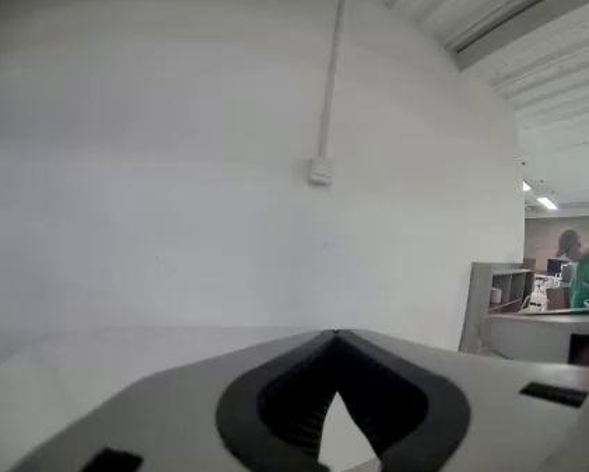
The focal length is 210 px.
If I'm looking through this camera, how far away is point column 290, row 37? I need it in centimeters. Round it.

70 cm

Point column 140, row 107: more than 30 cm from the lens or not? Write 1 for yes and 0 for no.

1

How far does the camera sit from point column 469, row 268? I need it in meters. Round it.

1.01 m

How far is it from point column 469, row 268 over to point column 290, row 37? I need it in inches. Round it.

60 in

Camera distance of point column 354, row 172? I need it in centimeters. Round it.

80 cm

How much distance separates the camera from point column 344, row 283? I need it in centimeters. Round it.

80 cm

